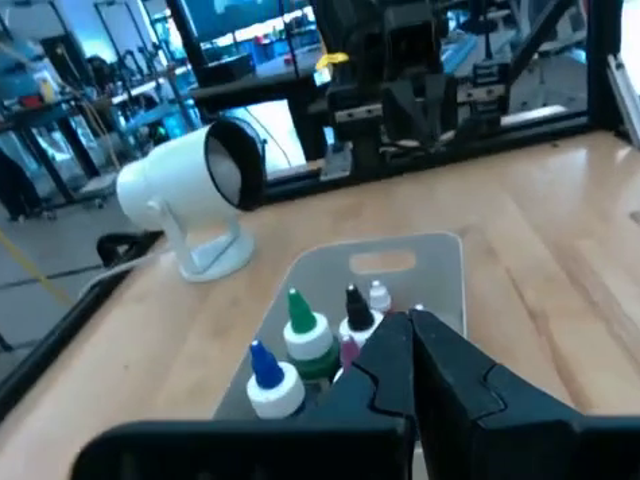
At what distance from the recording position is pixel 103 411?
1.347 feet

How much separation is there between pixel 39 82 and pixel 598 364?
4.62 metres

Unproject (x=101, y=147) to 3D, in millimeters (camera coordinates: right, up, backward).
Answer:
(-2045, 871, -4334)

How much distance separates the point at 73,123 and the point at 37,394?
14.253ft

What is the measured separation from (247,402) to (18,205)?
4.86 metres

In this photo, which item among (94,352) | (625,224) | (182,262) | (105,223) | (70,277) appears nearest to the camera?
(625,224)

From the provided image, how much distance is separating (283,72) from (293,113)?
10.4cm

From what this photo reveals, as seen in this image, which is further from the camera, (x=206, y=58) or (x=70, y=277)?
(x=70, y=277)

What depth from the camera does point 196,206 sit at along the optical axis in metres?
0.51

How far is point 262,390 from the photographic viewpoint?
0.23 m

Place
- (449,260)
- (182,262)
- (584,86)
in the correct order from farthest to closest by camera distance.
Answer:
(584,86) → (182,262) → (449,260)

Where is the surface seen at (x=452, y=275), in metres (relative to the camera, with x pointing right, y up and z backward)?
(0.110, -0.030, -0.355)

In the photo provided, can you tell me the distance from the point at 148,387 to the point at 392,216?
0.35m

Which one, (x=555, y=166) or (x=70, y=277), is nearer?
(x=555, y=166)

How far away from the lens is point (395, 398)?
0.06m

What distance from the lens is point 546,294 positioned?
1.202ft

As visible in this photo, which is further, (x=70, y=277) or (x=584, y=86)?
(x=70, y=277)

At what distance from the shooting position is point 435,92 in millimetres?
406

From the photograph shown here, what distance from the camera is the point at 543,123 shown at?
677mm

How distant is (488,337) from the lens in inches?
13.54

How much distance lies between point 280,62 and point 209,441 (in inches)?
52.97

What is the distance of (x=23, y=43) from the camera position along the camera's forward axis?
413.0 centimetres

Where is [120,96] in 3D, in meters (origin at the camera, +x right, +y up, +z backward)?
(-1.848, 1.340, -4.276)
